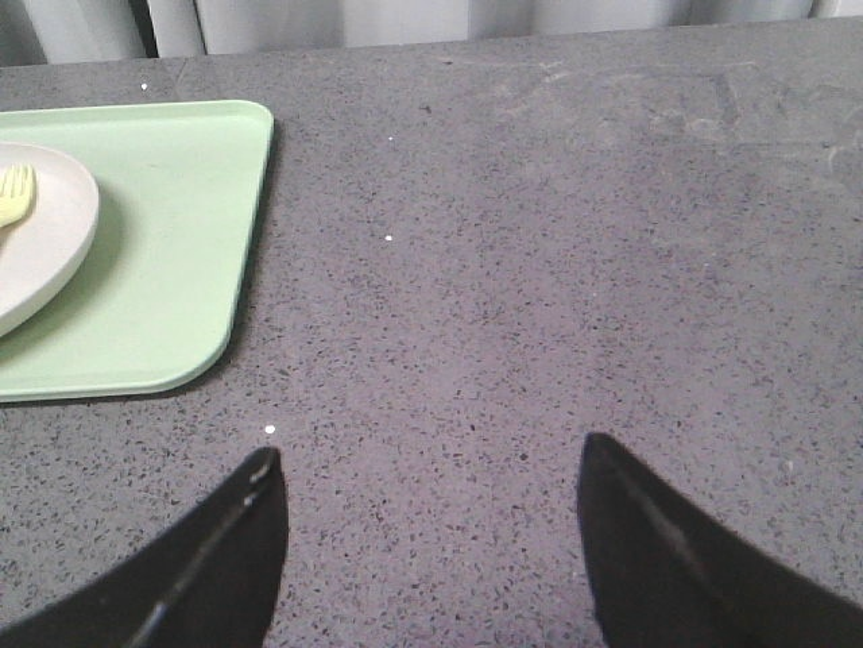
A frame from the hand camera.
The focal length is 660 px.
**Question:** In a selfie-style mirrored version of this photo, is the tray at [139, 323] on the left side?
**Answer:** no

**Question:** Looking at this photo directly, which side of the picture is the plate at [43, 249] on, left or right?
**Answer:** left

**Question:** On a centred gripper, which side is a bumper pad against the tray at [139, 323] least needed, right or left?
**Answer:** right

